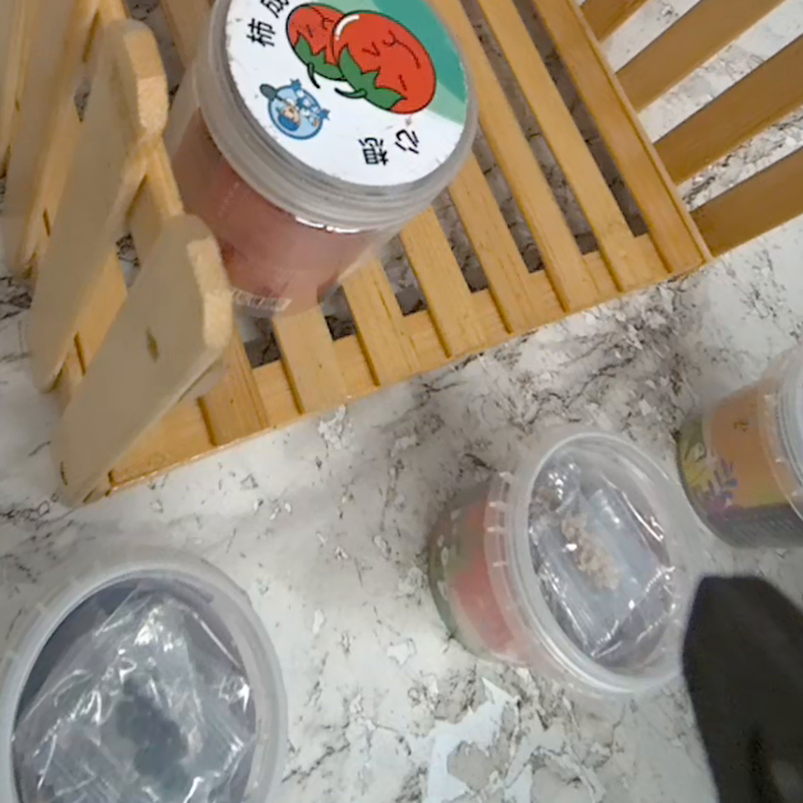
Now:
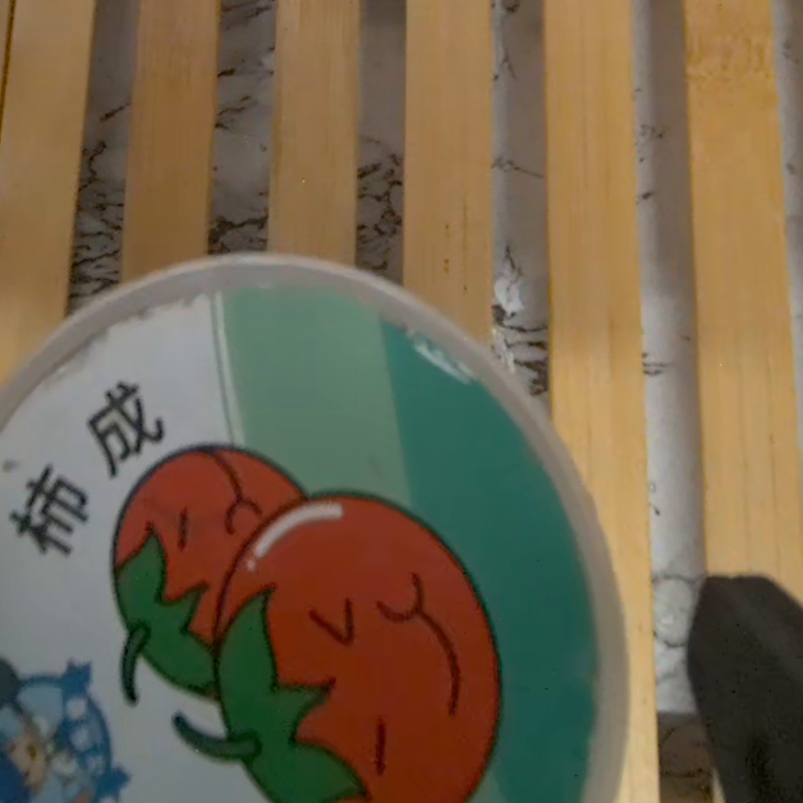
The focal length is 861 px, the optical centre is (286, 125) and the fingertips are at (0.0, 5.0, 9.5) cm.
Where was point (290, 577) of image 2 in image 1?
[351, 39]
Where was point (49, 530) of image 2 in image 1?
[262, 38]
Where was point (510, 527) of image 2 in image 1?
[414, 14]
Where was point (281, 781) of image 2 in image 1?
[378, 100]
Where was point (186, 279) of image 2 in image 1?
out of view
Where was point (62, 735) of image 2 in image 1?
[299, 103]
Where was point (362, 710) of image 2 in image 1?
[392, 73]
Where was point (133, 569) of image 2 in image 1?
[299, 46]
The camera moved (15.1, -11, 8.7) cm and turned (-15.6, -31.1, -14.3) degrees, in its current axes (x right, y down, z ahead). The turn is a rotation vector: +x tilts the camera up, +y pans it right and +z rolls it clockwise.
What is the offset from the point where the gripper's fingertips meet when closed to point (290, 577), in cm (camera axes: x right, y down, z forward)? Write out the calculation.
Same point in image 1: (351, 39)
Lens distortion: small
Without the rotation = (351, 39) rotated by (15.6, 31.1, 14.3) degrees = (989, -170)
Disparity in y = -170 - 577 = -747 px
Pixels from centre = -170 - 125 = -295 px
Depth = (focal length * move down - pixels from centre * move ahead) / disparity = (861 * (-11) - (-295) * 8.7) / (-747) = (-9471 - (-2566.5)) / (-747) = -6904.5 / (-747) = 9.2 cm
Right of the camera ~ 0.0 cm
Down from the camera ~ 4.5 cm
Offset = (right, down, depth) - fingertips = (0.0, 4.5, 9.2) - (0.0, 5.0, 9.5) = (0.0, -0.5, -0.3) cm
Would closing now pinch that exact spot? yes
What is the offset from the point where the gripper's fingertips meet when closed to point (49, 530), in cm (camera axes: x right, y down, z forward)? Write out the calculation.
Same point in image 1: (262, 38)
Lens distortion: small
Without the rotation = (262, 38) rotated by (15.6, 31.1, 14.3) degrees = (855, -187)
Disparity in x = 855 - 49 = 806 px
Pixels from centre = 855 - 286 = 569 px
Depth = (focal length * move right - pixels from centre * move ahead) / disparity = (861 * 15.1 - 569 * 8.7) / 806 = (13001.1 - 4950.3) / 806 = 8050.8 / 806 = 10.0 cm
Right of the camera ~ -2.8 cm
Down from the camera ~ 4.4 cm
Offset = (right, down, depth) - fingertips = (-2.8, 4.4, 10.0) - (0.0, 5.0, 9.5) = (-2.8, -0.6, 0.5) cm
Would closing now pinch that exact spot? maybe
